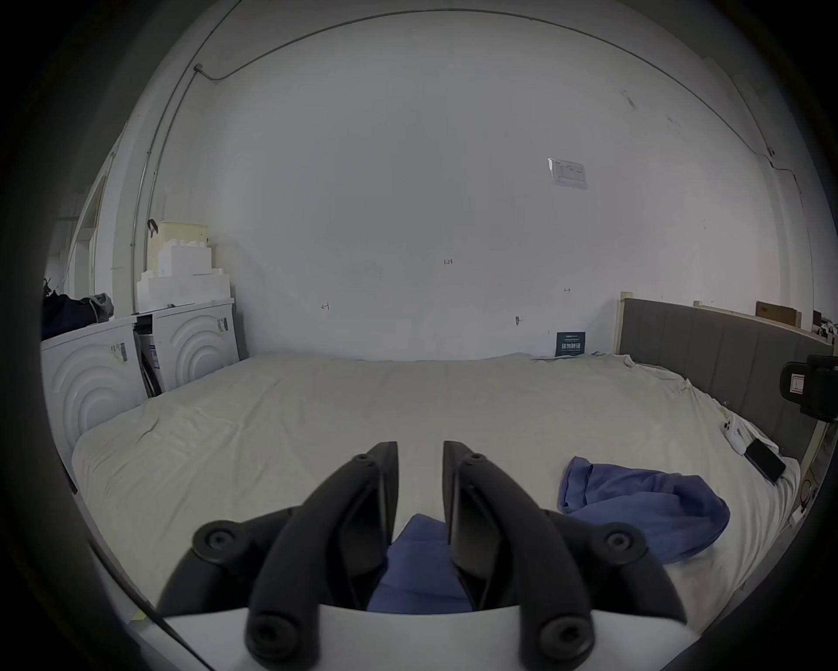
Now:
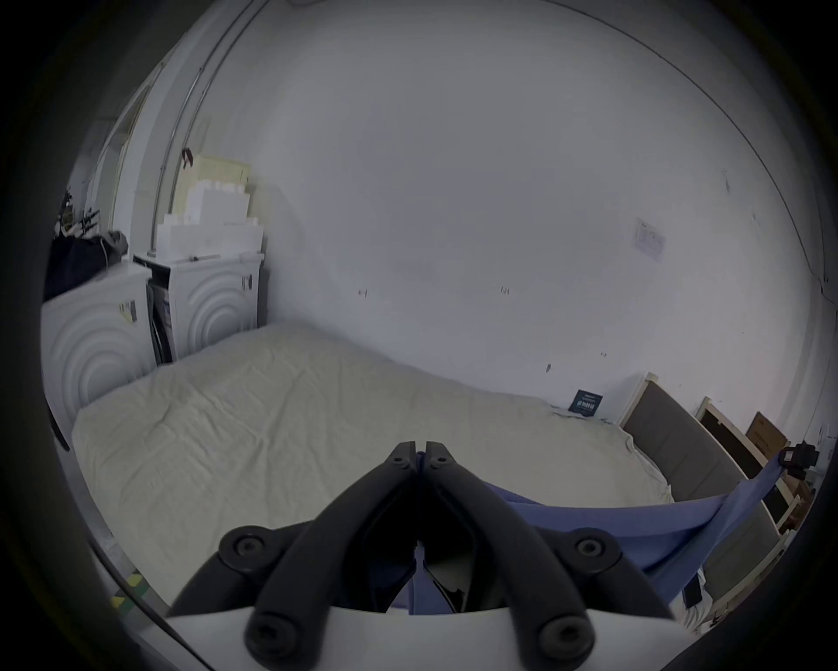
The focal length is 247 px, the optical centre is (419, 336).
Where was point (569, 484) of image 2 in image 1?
[568, 405]
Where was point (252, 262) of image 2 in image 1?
[224, 305]
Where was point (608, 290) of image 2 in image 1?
[545, 229]
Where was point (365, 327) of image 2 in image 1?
[335, 337]
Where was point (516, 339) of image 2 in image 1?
[475, 302]
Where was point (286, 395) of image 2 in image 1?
[263, 395]
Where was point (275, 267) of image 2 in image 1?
[246, 309]
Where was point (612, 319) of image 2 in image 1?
[561, 254]
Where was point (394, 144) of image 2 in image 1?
[320, 173]
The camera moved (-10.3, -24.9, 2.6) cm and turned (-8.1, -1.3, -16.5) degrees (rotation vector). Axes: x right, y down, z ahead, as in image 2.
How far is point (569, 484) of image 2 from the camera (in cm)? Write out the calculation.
Match in image 1: (568, 405)
Lens distortion: too large to triangulate
Depth ≈ 60.5 cm
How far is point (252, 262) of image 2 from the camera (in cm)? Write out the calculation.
Match in image 1: (224, 305)
Lens distortion: too large to triangulate
Depth ≈ 104.9 cm
